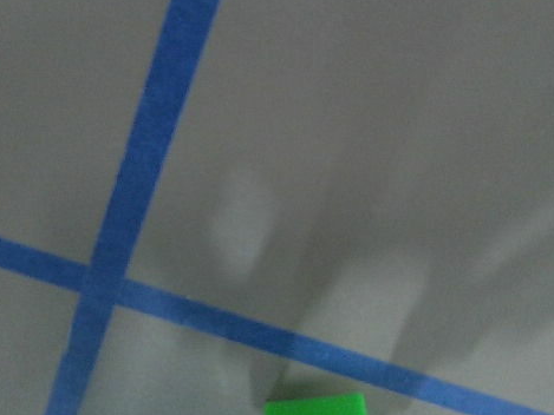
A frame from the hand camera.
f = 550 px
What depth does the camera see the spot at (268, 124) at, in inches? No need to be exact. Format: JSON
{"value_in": 5}
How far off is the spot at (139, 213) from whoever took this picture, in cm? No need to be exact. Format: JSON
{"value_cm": 14}
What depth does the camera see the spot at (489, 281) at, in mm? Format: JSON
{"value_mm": 153}
